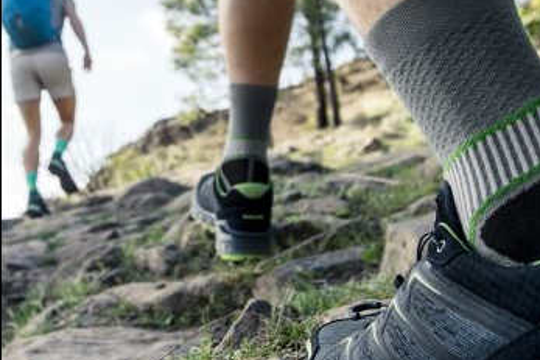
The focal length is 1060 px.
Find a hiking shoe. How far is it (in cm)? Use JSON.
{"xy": [237, 209], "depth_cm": 134.8}
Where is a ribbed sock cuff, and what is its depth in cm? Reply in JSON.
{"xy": [511, 158], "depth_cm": 61.0}
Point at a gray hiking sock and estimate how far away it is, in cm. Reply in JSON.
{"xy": [476, 95], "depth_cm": 62.1}
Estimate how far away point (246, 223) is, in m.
1.361
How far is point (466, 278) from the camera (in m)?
0.626
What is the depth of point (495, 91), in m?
0.619
